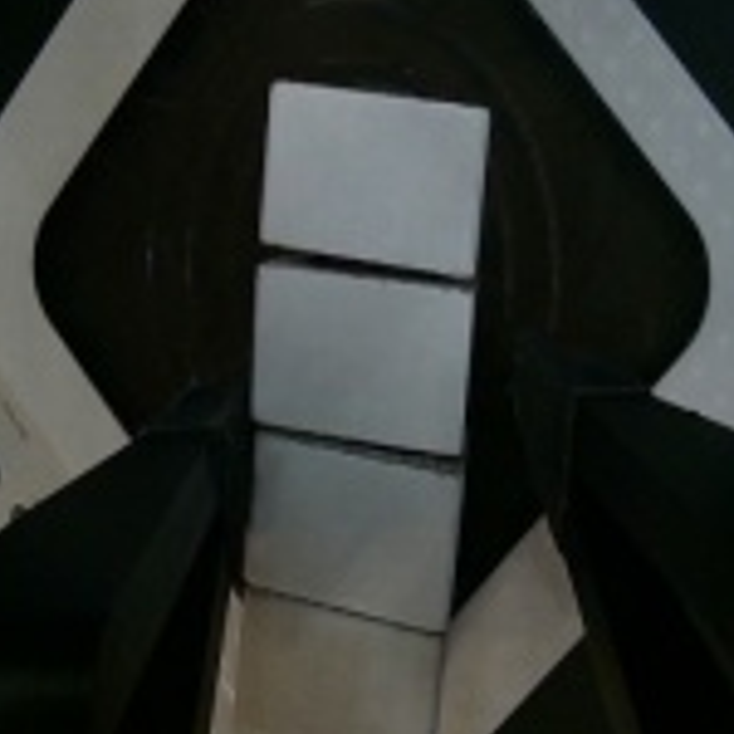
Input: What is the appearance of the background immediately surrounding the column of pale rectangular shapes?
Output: It is a very dark, nearly black area with faint curved lines.
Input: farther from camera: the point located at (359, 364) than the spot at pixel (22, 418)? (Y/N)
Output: N
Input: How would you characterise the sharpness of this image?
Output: Soft and somewhat blurry.
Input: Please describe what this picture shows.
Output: The picture shows a column of pale, flat-faced rectangular blocks or panels between two dark gripper fingers, against a dark area with light angled borders.
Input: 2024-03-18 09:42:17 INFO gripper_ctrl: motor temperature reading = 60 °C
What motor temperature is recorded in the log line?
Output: 60 °C
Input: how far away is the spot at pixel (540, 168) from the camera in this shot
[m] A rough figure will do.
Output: The distance between the lens and the spot at pixel (540, 168) is 0.17 meters.
